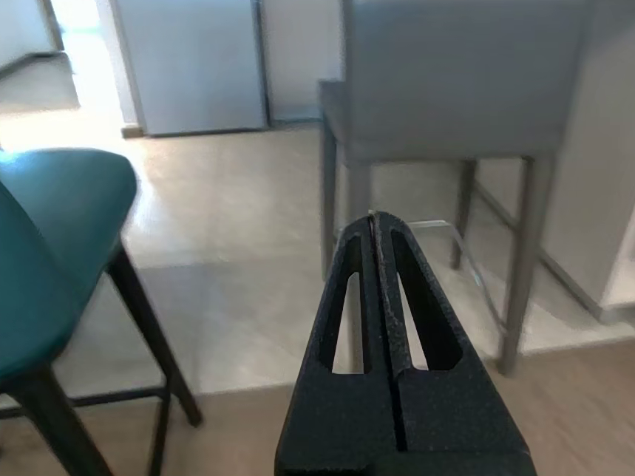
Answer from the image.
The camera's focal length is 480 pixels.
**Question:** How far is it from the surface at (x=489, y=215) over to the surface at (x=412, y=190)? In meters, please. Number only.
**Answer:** 0.33

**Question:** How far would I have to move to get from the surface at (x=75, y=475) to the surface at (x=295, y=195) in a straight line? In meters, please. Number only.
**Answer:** 1.45

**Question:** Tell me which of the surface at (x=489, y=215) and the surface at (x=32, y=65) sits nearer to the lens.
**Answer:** surface at (x=489, y=215)

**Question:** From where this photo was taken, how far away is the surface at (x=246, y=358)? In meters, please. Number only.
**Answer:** 1.16

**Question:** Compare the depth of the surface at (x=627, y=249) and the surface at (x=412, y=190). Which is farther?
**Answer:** surface at (x=412, y=190)

